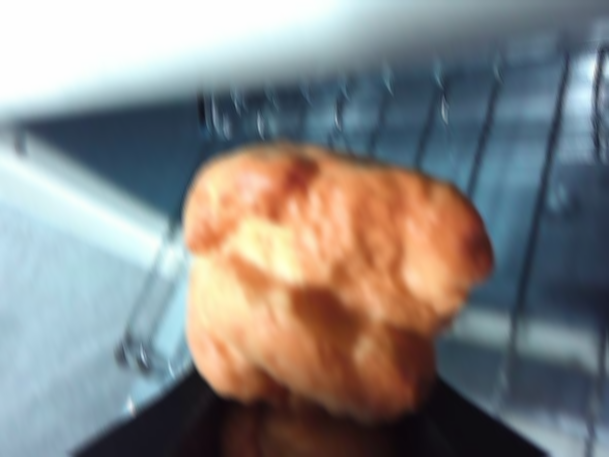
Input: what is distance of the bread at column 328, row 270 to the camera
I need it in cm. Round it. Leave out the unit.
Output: 7
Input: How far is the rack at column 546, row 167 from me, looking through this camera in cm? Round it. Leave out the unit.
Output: 20
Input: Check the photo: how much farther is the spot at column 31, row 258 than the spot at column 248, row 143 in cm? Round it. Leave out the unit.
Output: 21
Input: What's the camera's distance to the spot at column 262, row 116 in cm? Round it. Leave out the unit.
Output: 30
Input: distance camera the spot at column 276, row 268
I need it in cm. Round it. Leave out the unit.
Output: 7
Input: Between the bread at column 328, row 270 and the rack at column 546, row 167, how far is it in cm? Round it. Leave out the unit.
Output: 17
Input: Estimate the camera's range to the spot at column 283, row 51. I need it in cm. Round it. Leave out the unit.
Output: 10
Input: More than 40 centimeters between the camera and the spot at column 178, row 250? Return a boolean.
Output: False
